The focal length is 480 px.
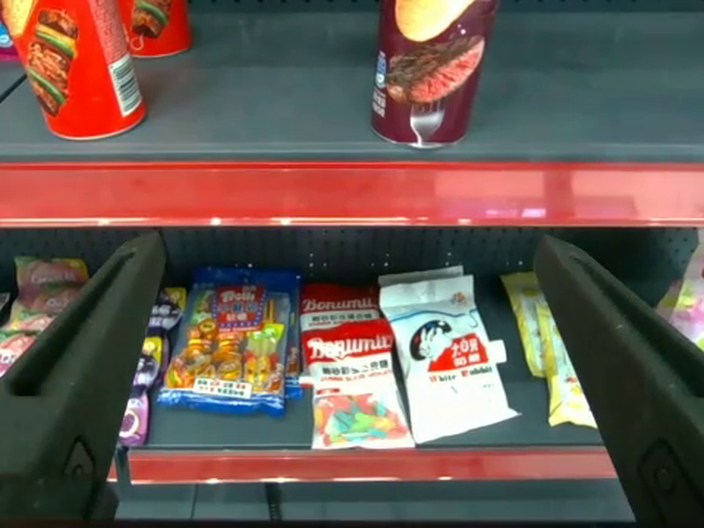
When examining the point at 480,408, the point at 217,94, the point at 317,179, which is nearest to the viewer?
the point at 317,179

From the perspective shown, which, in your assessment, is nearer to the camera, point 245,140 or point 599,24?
point 245,140

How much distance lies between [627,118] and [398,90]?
176 mm

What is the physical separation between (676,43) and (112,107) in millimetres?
506

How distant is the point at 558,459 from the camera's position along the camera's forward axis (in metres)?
0.620

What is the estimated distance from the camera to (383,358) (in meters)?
0.636

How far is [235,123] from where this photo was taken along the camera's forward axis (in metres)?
0.329

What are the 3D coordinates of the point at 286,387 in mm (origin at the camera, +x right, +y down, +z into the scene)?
(-87, 166, 634)

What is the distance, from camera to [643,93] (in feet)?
1.286

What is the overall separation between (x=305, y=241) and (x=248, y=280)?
0.106m

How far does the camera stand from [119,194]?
29.9 centimetres

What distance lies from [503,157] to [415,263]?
0.476 meters

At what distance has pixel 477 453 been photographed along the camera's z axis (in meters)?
0.606

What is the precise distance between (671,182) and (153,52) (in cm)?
41.0

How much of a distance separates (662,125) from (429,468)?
454 mm

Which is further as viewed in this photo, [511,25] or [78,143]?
[511,25]

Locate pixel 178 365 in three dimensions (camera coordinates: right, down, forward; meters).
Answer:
(-0.228, 0.135, 0.615)

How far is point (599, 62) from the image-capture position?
17.25 inches

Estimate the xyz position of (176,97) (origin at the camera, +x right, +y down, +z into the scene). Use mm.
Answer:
(-133, -126, 358)

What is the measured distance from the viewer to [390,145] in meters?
0.312

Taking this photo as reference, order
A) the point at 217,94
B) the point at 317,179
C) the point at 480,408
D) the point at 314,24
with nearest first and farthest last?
the point at 317,179, the point at 217,94, the point at 314,24, the point at 480,408

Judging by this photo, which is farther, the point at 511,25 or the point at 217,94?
the point at 511,25

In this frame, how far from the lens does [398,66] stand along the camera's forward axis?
289 millimetres
